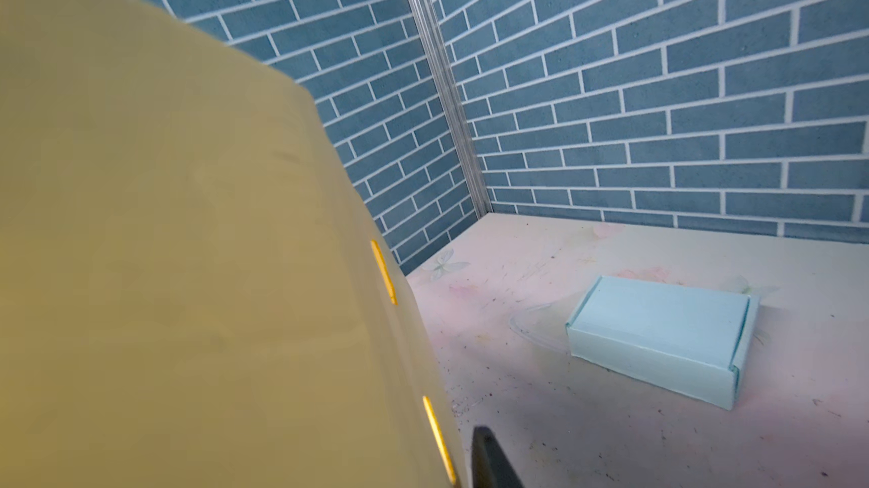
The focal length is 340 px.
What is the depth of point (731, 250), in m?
0.468
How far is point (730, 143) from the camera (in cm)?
47.0
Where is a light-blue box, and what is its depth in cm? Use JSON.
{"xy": [666, 333], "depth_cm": 35.0}
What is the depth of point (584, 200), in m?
0.696
